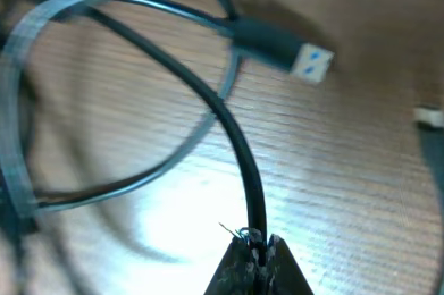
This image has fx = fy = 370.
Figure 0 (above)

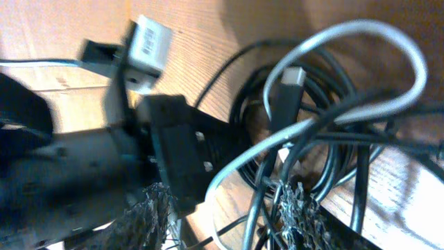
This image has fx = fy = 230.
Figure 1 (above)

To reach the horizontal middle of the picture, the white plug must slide right.
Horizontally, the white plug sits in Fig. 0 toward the right.
